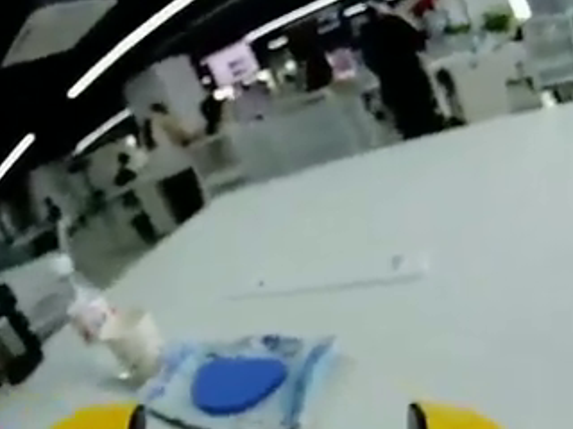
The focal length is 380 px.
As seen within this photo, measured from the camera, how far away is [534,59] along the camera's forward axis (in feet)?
7.618

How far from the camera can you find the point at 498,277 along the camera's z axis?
1.098ft

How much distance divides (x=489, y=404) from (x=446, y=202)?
0.363 metres

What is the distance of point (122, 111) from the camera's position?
14.988ft

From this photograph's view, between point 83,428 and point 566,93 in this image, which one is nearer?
point 83,428

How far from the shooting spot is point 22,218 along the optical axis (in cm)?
419.5

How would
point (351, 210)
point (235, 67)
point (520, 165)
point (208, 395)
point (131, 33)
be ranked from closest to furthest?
point (208, 395) < point (520, 165) < point (351, 210) < point (235, 67) < point (131, 33)

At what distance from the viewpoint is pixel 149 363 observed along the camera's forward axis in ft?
1.294

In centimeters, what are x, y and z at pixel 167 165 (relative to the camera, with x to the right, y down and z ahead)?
(-107.5, -45.7, 332.9)

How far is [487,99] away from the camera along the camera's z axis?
2594mm

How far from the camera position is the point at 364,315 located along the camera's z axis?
1.245ft

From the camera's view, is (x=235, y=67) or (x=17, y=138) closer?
(x=235, y=67)

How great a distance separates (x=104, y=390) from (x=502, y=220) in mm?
556

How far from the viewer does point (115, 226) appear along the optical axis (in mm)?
4556

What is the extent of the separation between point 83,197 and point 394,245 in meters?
4.990

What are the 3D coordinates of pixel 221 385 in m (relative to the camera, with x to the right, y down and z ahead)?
(-0.063, 0.167, 0.342)

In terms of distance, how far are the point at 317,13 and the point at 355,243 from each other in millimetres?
3165

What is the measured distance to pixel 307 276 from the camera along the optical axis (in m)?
0.509

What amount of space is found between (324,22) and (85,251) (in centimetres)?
383.9

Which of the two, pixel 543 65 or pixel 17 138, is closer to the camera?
pixel 543 65

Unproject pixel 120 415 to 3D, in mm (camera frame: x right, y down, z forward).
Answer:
(-44, 53, 84)

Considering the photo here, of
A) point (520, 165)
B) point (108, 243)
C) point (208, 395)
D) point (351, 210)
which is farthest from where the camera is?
point (108, 243)

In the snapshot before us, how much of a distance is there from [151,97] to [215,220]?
3.993 meters
